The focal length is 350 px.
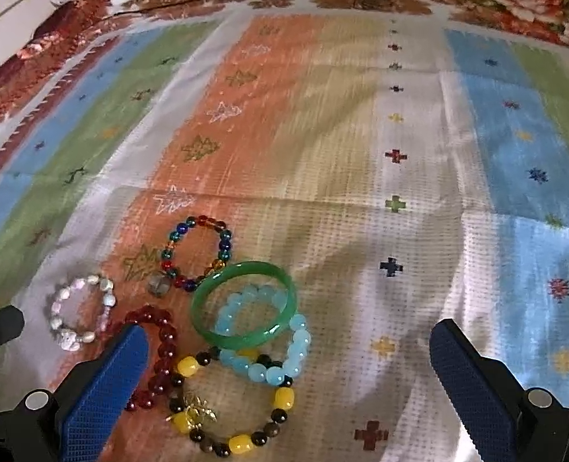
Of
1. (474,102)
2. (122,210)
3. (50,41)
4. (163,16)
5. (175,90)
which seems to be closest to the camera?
(122,210)

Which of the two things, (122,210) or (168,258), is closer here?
(168,258)

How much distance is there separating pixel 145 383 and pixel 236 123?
0.27 m

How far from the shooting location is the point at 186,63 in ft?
1.51

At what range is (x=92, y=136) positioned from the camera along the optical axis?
1.271 ft

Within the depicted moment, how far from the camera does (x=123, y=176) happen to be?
1.098 ft

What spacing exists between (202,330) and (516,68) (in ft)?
1.67

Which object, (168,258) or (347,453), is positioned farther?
(168,258)

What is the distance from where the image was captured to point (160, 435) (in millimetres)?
188

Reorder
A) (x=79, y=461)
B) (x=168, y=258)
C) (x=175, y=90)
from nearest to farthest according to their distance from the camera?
(x=79, y=461), (x=168, y=258), (x=175, y=90)

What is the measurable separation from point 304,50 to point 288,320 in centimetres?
37.4

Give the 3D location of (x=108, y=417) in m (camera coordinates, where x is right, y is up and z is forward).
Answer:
(-0.049, -0.051, 0.079)

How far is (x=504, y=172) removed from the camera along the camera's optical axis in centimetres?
27.2

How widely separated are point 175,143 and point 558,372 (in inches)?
15.79

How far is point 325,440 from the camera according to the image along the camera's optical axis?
0.582ft

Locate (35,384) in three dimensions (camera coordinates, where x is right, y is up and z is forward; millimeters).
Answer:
(-197, -120, 207)

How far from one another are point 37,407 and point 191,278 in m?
0.20

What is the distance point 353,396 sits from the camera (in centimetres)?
19.1

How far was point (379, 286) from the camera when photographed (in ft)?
0.76

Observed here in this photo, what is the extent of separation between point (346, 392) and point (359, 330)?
4.2 cm

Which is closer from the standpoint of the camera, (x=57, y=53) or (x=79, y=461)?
(x=79, y=461)

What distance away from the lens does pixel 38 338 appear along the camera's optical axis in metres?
0.23

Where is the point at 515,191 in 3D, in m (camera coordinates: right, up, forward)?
(0.200, 0.035, 0.257)
